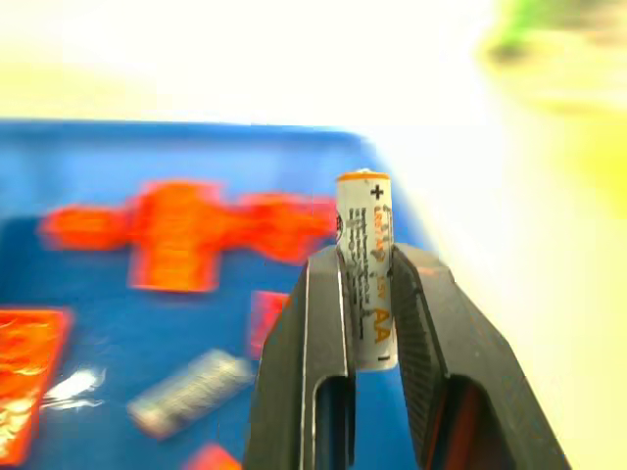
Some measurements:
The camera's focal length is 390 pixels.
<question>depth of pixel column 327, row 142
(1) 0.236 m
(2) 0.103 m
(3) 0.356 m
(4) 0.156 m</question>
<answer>1</answer>
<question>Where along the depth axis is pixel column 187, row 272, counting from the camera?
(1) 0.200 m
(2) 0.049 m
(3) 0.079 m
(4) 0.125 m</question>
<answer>1</answer>
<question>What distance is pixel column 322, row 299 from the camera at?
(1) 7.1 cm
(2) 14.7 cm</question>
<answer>1</answer>
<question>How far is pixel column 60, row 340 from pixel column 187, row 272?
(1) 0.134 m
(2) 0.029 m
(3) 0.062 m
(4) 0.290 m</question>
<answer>3</answer>
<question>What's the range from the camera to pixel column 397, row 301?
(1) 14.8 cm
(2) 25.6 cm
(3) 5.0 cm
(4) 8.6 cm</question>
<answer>4</answer>
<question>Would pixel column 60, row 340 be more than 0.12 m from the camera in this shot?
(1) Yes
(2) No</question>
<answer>1</answer>
